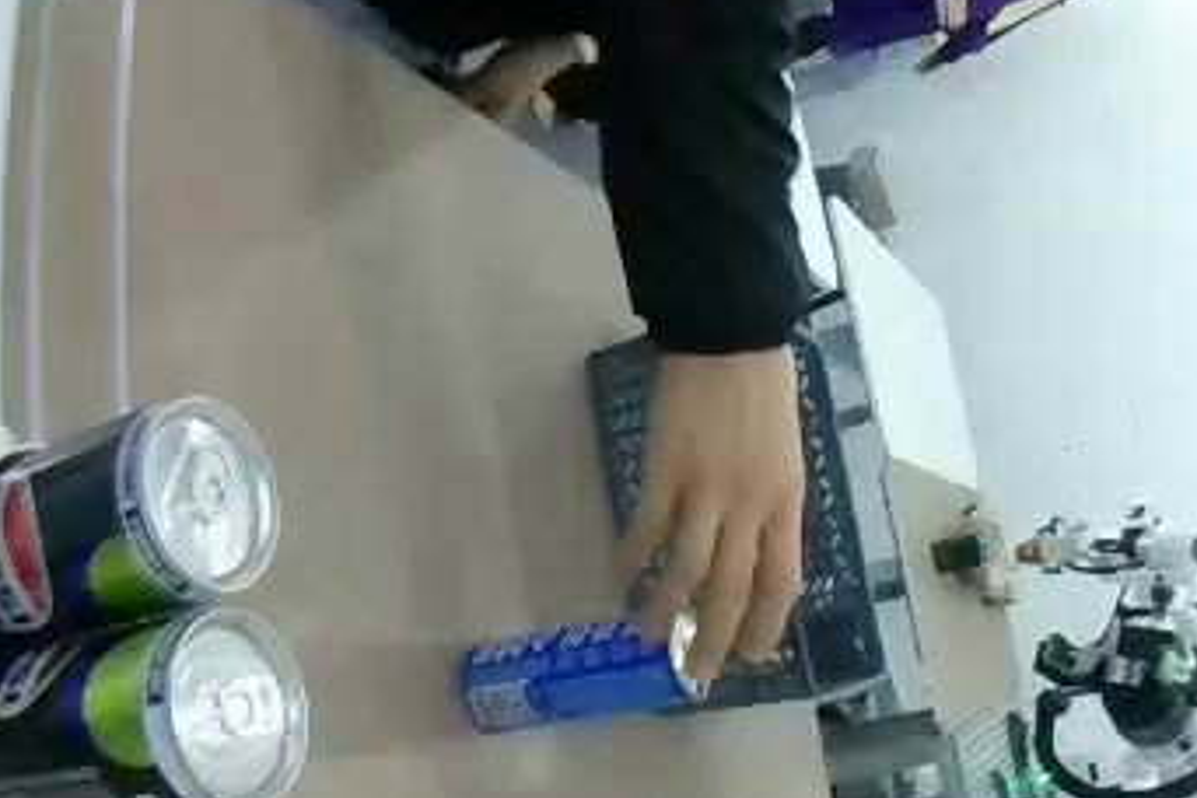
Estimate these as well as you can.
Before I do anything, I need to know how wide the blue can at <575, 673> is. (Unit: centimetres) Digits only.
5.1
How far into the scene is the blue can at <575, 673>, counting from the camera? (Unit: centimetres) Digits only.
65.7
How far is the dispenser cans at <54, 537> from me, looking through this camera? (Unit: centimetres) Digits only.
30.8
